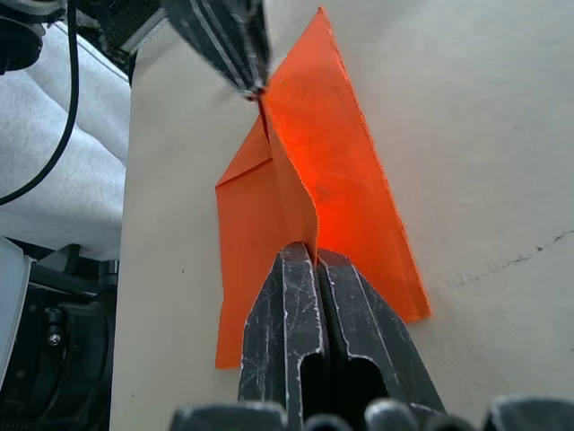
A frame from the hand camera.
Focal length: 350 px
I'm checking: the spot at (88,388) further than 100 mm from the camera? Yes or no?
Yes.
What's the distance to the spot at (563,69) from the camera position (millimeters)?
92 mm.
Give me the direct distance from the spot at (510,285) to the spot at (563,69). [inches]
2.4 in.
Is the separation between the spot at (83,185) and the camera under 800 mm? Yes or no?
Yes.
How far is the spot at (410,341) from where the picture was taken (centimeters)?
6.5 cm.
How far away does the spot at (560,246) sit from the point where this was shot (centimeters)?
7.9 cm.
